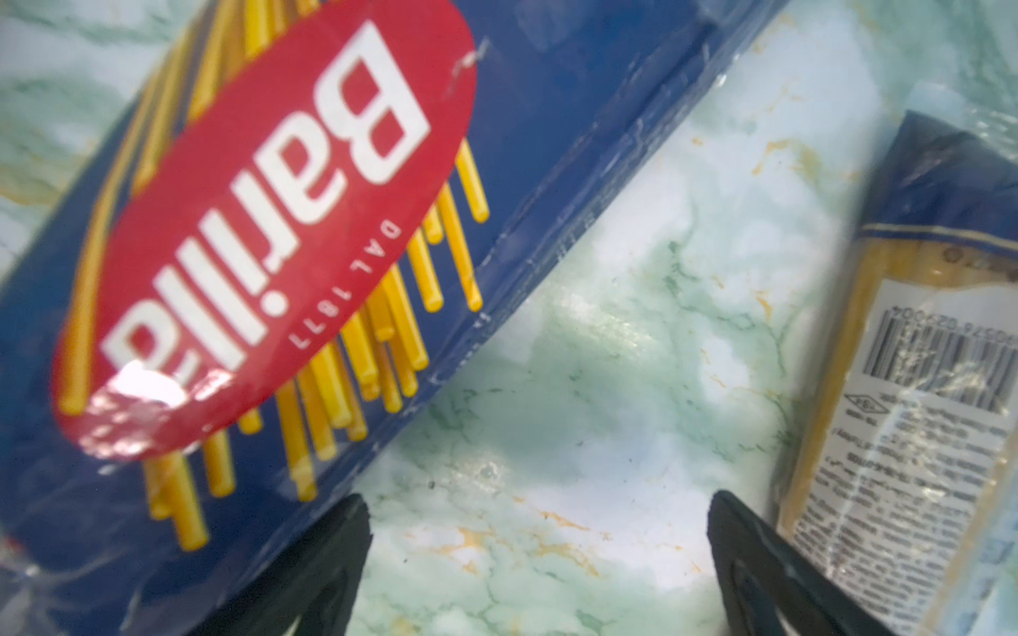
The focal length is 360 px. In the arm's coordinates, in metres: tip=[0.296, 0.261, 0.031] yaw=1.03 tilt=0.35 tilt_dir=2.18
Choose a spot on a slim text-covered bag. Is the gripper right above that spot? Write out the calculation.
Slim text-covered bag: pixel (908, 386)
Spot straight below the gripper: (522, 468)
Offset right in the image ≈ 0.105 m
Offset up in the image ≈ 0.029 m
Image right, in the arm's axes = (cos(yaw), sin(yaw)) = (cos(1.03), sin(1.03)) = (0.515, 0.857)
Image up, in the arm's axes = (-sin(yaw), cos(yaw)) = (-0.857, 0.515)
Move = offset right × image right + offset up × image up = 0.105 × (0.515, 0.857) + 0.029 × (-0.857, 0.515) = (0.029, 0.105) m
Goal = tip + move = (0.296, 0.261) + (0.029, 0.105) = (0.325, 0.366) m
Distance to move = √(0.029² + 0.105²) = 0.109 m
Lined up (within 0.02 m)? 0.109 ≥ 0.02, so no
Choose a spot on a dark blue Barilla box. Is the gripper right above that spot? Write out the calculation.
Dark blue Barilla box: pixel (276, 220)
Spot straight below the gripper: (522, 468)
Offset right in the image ≈ -0.043 m
Offset up in the image ≈ 0.069 m
Image right, in the arm's axes = (cos(yaw), sin(yaw)) = (cos(1.03), sin(1.03)) = (0.515, 0.857)
Image up, in the arm's axes = (-sin(yaw), cos(yaw)) = (-0.857, 0.515)
Move = offset right × image right + offset up × image up = -0.043 × (0.515, 0.857) + 0.069 × (-0.857, 0.515) = (-0.081, -0.001) m
Goal = tip + move = (0.296, 0.261) + (-0.081, -0.001) = (0.215, 0.260) m
Distance to move = √((-0.081)² + (-0.001)²) = 0.081 m
Lined up (within 0.02 m)? 0.081 ≥ 0.02, so no
